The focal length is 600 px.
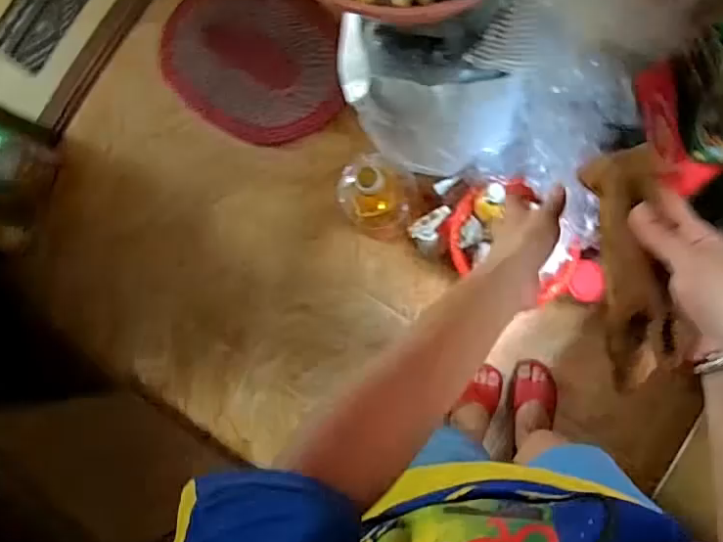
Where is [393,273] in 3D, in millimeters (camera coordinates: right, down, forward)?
(81, 7, 1525)

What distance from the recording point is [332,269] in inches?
60.07

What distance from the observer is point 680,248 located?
361 mm

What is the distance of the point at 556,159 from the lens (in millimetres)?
1033

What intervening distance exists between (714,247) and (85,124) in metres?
1.68

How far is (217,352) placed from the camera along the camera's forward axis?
1490 millimetres

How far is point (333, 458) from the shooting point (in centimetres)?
39.0

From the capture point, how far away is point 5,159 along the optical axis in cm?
144.7

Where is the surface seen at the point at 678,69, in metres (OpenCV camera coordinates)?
(0.414, -0.281, 0.691)

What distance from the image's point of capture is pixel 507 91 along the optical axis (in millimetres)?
918

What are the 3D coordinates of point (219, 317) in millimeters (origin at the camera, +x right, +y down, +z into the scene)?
(-361, 113, 1491)

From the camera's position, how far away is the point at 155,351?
151.2 centimetres

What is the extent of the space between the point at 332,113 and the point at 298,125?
0.305ft

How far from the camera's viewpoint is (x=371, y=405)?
396 mm
